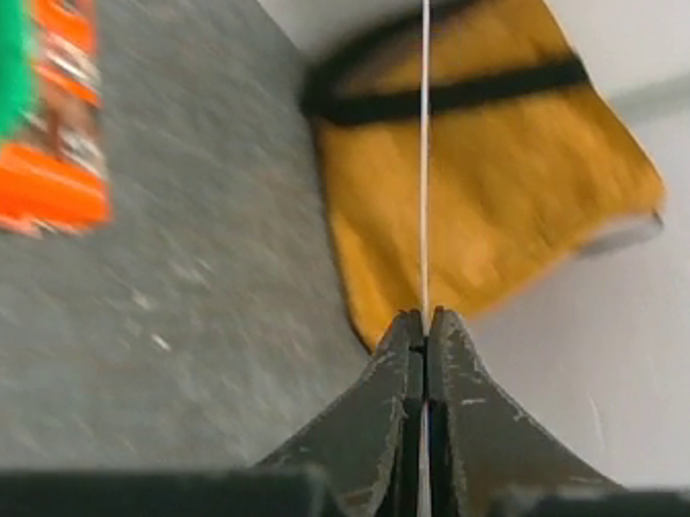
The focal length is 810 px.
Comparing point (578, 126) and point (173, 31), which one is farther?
point (578, 126)

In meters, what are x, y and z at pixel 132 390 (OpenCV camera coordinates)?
(-0.105, 0.066, 0.417)

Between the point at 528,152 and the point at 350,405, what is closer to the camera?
the point at 350,405

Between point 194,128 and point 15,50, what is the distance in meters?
0.270

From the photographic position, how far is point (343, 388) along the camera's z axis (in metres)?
0.664

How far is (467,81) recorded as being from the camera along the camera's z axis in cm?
66.6

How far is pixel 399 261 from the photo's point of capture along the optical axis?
2.351 feet

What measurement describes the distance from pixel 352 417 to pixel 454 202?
629mm

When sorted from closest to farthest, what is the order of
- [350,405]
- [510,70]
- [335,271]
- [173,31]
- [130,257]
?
1. [350,405]
2. [130,257]
3. [173,31]
4. [510,70]
5. [335,271]

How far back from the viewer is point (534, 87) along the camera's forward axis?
2.145ft

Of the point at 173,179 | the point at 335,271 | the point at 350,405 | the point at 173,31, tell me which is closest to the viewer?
the point at 350,405

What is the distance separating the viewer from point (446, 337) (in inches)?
5.12

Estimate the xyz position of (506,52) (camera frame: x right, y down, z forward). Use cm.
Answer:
(13.6, -17.5, 66.6)

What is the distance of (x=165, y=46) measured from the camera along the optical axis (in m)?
0.537

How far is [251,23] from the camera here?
0.683m

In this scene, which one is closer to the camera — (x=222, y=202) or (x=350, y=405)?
(x=350, y=405)

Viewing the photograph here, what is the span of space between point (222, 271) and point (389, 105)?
24.5 cm

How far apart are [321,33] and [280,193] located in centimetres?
22.5

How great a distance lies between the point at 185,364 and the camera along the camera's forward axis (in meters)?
0.466

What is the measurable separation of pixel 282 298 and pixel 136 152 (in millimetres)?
170

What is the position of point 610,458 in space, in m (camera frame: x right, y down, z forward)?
(0.282, 0.213, 0.834)

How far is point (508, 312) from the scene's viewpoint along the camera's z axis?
3.055ft

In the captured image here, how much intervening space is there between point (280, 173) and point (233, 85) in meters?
0.082
